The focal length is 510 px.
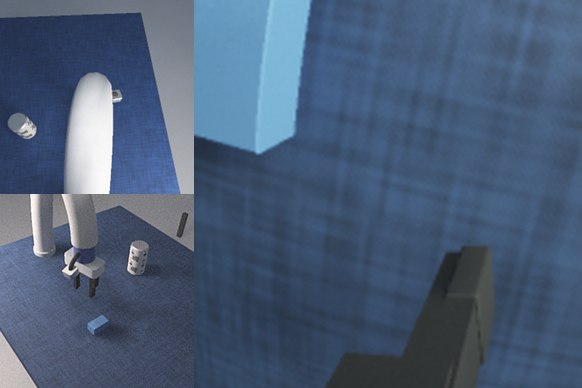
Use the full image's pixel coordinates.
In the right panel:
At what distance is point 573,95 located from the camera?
159 millimetres

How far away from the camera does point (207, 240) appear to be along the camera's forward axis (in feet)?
0.74

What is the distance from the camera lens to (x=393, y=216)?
19.3 centimetres

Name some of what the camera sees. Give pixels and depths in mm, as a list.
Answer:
- block (247, 53): 157 mm

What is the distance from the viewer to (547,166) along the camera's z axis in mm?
170
